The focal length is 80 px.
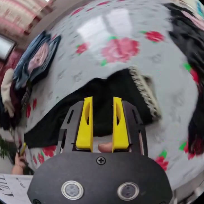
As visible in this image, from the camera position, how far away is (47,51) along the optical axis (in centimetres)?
32.8

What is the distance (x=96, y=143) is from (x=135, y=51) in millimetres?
313

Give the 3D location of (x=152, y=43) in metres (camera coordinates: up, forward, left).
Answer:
(0.199, 0.194, -0.179)

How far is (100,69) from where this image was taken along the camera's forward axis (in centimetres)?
25.1

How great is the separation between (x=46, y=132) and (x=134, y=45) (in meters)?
0.509

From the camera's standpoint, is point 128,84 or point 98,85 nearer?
point 128,84

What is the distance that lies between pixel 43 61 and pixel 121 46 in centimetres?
37.6

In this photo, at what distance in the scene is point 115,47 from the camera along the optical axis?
0.799 ft

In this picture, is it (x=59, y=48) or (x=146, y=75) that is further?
(x=59, y=48)

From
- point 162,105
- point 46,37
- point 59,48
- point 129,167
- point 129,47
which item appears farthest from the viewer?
point 59,48

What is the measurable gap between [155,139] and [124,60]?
24.7 centimetres

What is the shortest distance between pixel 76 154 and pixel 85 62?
0.308 meters

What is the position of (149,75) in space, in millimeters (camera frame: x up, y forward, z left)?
(72, 190, -133)

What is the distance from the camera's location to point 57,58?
0.375 meters

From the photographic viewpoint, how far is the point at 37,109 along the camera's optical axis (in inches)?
15.01

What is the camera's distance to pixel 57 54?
0.386 meters

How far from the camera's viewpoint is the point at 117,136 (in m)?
0.067

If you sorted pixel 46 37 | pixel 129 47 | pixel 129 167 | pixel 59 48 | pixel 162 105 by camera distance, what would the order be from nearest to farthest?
pixel 129 167 → pixel 162 105 → pixel 129 47 → pixel 46 37 → pixel 59 48

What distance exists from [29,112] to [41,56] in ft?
1.393

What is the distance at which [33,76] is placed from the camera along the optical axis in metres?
0.342

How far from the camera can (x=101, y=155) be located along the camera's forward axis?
0.048 metres

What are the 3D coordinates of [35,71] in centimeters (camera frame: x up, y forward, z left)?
(16.5, 31.8, 36.3)

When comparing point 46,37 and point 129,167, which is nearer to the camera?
point 129,167
